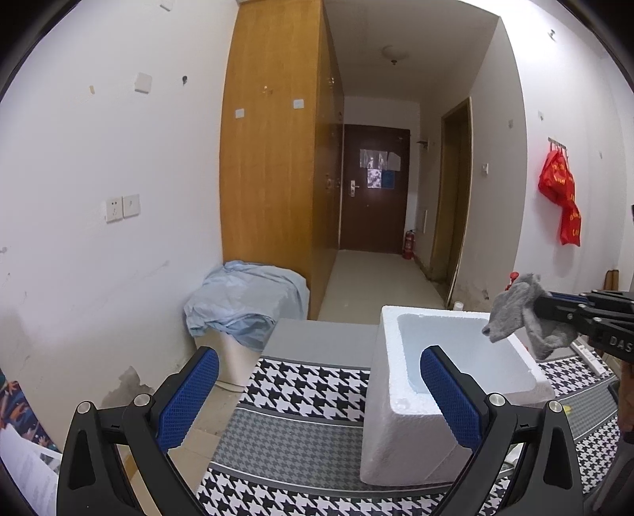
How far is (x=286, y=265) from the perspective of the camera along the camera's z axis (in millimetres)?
1479

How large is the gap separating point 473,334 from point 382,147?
3.731 meters

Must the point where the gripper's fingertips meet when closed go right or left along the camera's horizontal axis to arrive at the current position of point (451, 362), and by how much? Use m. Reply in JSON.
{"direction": "right", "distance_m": 0.057}

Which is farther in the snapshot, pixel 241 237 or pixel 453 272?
pixel 453 272

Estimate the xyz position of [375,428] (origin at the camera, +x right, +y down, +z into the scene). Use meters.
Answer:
(0.055, 0.148, 0.201)

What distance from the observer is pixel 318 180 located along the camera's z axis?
1.458 meters

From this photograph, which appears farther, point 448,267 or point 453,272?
point 448,267

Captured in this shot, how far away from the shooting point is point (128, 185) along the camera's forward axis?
26.60 inches

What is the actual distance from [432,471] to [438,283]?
9.441 ft

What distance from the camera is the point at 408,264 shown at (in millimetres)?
3374

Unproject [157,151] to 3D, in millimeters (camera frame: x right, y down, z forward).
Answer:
(-698, -535, 781)

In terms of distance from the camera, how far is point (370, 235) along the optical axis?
12.524ft

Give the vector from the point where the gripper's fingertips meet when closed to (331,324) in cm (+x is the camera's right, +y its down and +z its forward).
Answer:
(2.9, 7.9, 43.2)

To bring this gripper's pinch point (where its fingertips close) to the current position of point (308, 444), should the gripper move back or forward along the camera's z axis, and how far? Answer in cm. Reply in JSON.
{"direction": "forward", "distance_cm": 14.2}

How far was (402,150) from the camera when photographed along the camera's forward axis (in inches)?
128.62

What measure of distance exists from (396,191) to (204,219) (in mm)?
3086

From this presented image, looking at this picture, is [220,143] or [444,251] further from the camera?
[444,251]

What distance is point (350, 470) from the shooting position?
0.763 feet

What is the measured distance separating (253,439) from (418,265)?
344.1 cm

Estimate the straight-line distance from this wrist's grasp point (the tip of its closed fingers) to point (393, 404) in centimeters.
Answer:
8.7

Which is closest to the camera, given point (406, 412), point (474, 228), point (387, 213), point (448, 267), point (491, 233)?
point (406, 412)

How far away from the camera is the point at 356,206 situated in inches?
145.33

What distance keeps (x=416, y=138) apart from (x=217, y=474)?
13.555 feet

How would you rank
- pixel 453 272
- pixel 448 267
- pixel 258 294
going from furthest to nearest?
1. pixel 448 267
2. pixel 453 272
3. pixel 258 294

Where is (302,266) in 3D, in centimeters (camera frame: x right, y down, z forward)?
(-9.8, -6.0, 146.6)

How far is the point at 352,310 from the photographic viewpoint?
2137mm

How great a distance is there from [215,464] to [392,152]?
3966 mm
